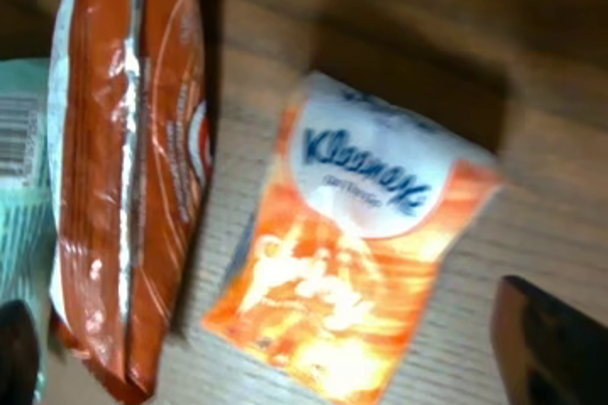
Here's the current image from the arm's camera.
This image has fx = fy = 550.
When packing a bag, which of the packet at pixel (380,183) or the barcode is the less bulky item to fit in?
Answer: the barcode
If rows were numbered upward starting from the bottom edge, which of the packet at pixel (380,183) or the barcode would be in a higher-numbered row?
Answer: the barcode
Set down on a tray, which would leave less free space on it, the barcode or the packet at pixel (380,183)?
Answer: the packet
Going from the top of the image toward the bottom, which do you get to later: the barcode or the packet at pixel (380,183)?
Answer: the packet
If this photo were flipped left-to-right, would the barcode appear to the left or right of the packet at pixel (380,183)?
Answer: right
Taking horizontal pixel position as a number rising toward the right, does the barcode score higher than the packet at pixel (380,183)?
Answer: no
